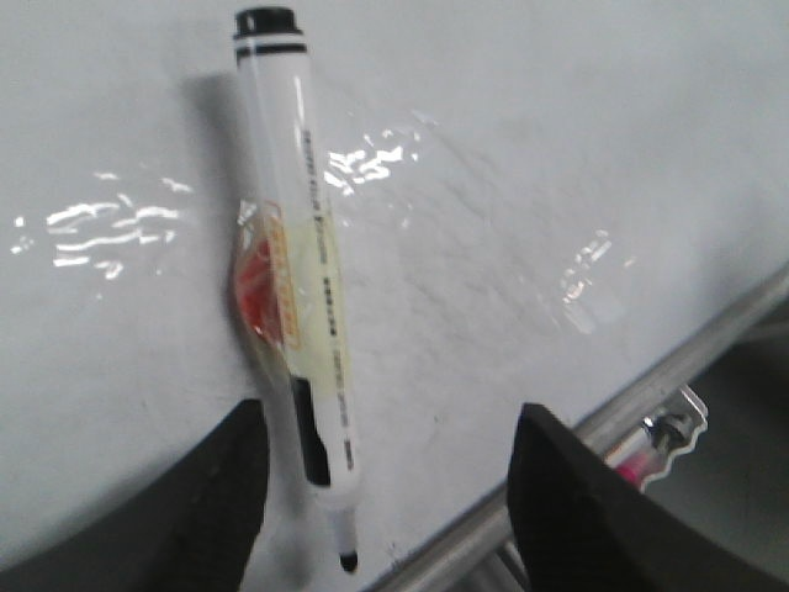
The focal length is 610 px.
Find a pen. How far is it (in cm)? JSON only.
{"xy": [302, 247], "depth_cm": 13.9}
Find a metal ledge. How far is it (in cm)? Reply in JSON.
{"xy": [690, 358], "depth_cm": 32.2}
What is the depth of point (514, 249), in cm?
23.1
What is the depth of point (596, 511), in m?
0.08
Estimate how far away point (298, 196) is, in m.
0.14
